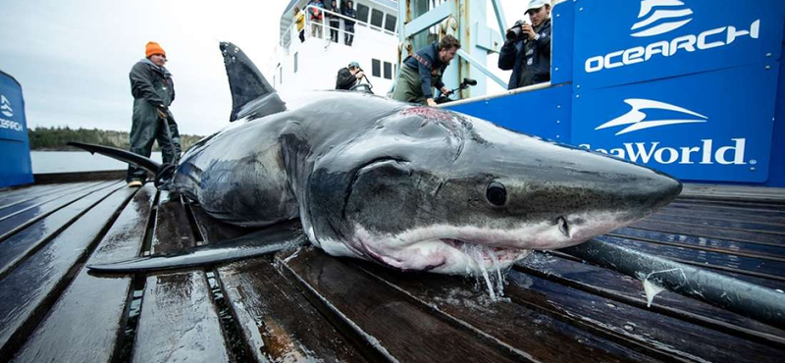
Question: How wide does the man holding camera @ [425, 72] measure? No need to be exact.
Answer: 0.6 m

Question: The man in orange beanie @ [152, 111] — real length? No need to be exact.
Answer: 1.5 m

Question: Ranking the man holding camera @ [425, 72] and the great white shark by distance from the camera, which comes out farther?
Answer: the man holding camera

